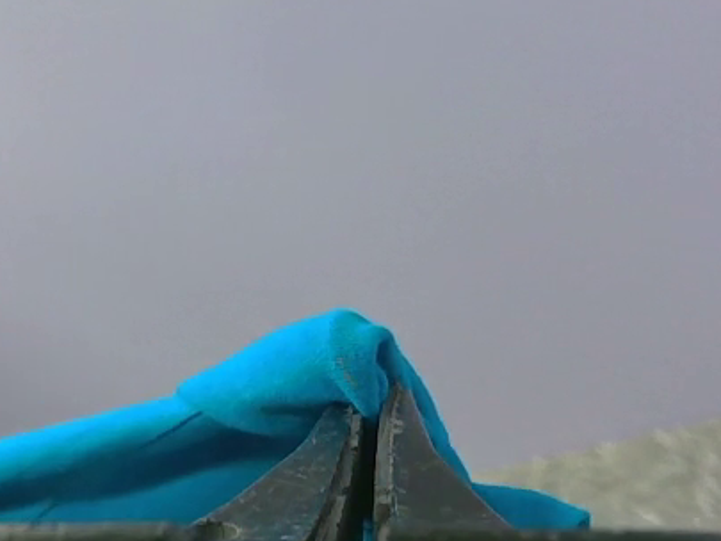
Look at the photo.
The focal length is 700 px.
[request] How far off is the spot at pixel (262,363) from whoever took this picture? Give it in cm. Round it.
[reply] 14 cm.
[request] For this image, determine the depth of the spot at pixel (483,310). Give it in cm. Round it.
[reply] 83 cm.
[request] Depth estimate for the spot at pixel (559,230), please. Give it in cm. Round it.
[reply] 76 cm.
